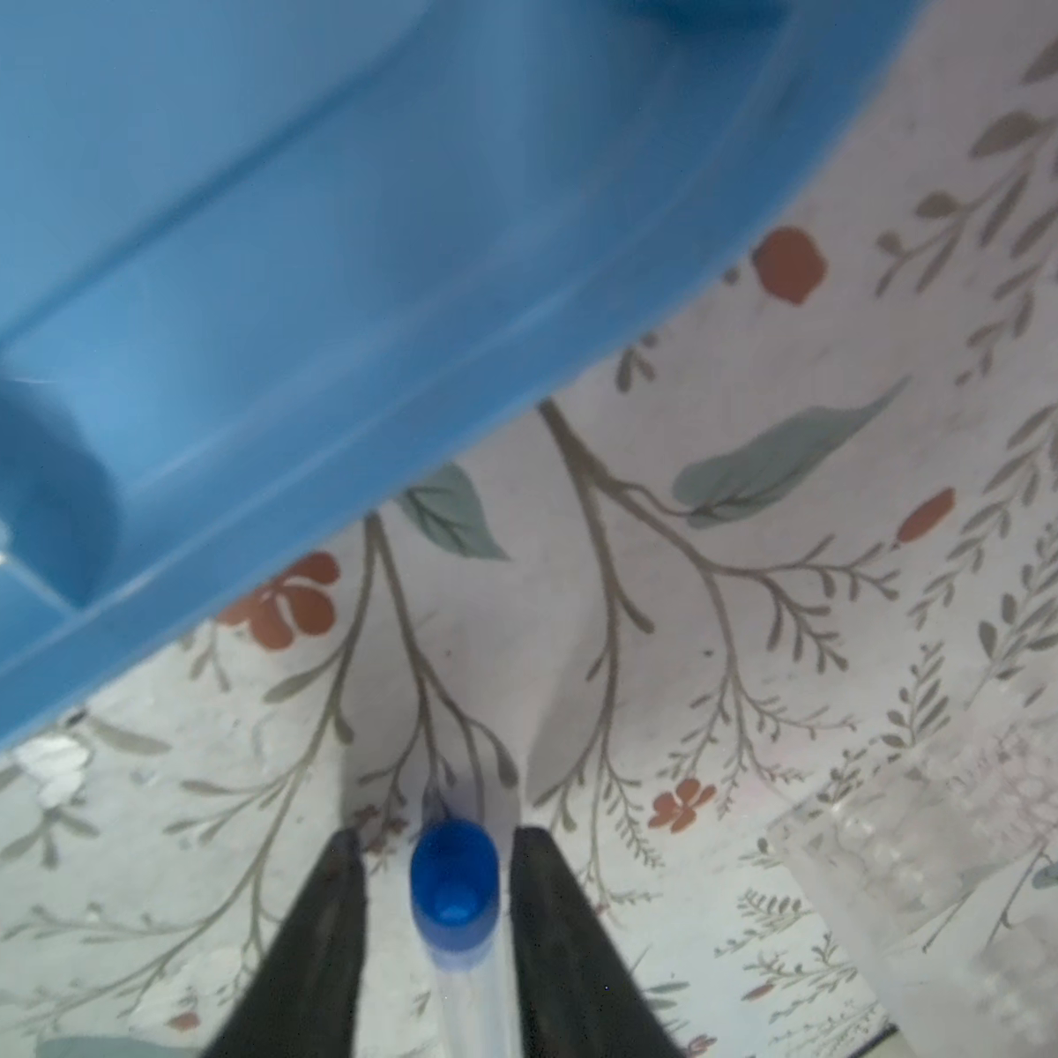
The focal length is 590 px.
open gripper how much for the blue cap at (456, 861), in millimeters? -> about 14 millimeters
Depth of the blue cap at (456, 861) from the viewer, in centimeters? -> about 9.6 centimeters
